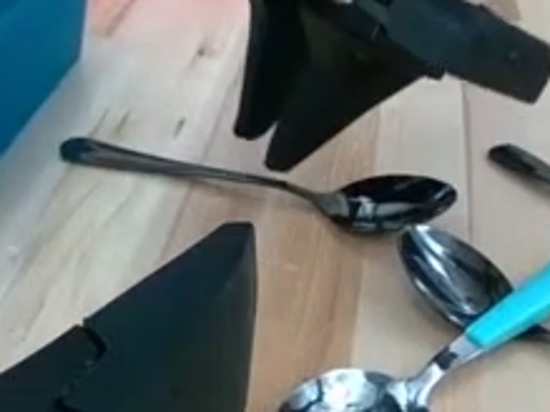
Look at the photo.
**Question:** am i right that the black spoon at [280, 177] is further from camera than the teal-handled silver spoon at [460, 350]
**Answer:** yes

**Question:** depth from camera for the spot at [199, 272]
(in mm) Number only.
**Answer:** 90

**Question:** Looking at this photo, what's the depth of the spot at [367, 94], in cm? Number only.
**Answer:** 30.9

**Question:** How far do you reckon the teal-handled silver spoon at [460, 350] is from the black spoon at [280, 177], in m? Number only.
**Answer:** 0.121

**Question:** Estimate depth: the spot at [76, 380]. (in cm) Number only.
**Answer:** 6.7

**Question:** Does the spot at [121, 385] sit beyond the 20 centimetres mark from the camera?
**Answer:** no

